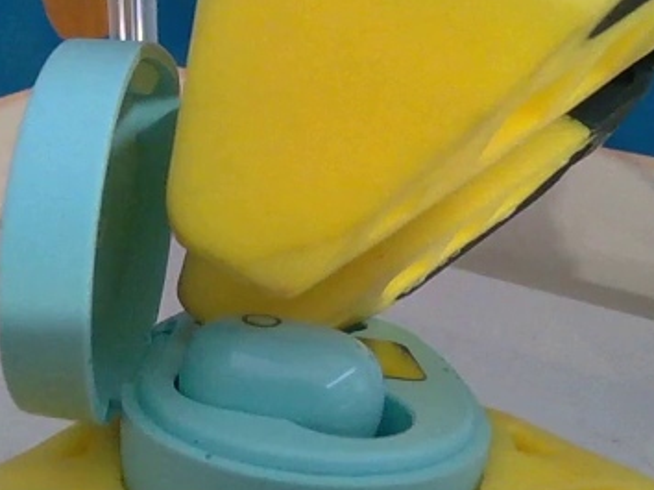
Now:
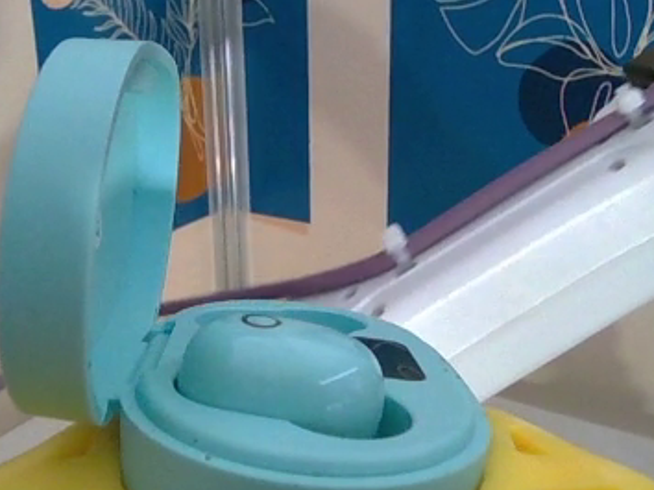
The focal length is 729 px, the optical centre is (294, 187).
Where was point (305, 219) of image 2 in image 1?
hidden
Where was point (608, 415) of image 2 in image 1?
[540, 281]
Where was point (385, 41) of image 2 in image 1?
out of view
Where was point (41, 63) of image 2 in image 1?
out of view
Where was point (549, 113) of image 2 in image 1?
out of view
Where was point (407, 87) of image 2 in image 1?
out of view
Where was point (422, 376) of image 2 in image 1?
on the gripper
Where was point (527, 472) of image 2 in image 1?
on the gripper
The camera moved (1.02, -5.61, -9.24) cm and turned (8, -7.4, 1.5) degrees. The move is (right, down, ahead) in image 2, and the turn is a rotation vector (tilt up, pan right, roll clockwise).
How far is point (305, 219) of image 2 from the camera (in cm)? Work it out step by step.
Match in image 1: hidden, so can't triangulate
Estimated depth ≈ 95.5 cm
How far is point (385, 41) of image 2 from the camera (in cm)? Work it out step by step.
Match in image 1: out of view, so can't triangulate
Estimated depth ≈ 83.5 cm
